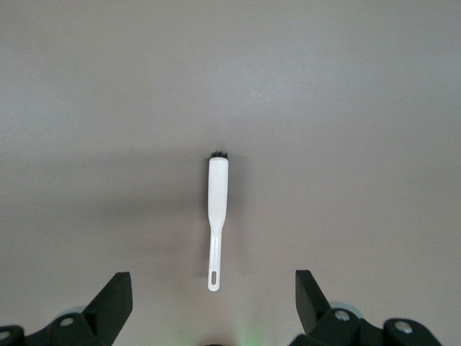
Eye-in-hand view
How far is the fingertip position from the brush at (218, 172)? Roughly 40.4cm
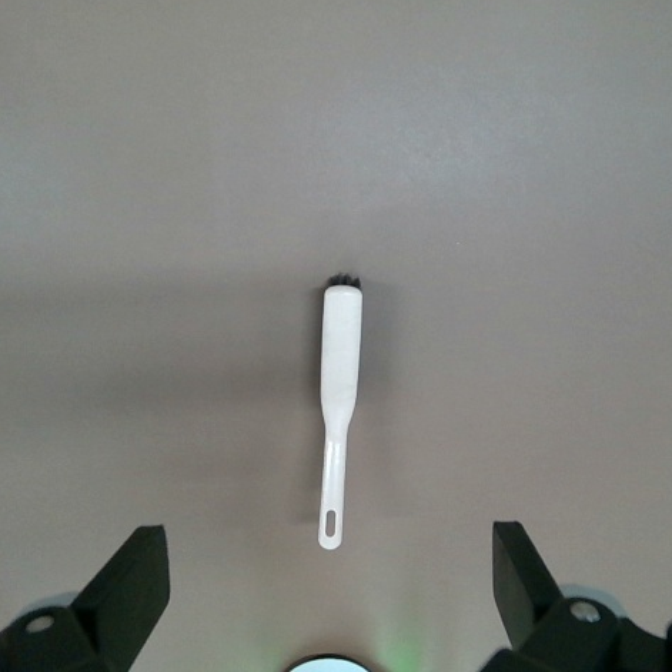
How far is the fingertip position from the brush at (343, 300)? Roughly 40.7cm
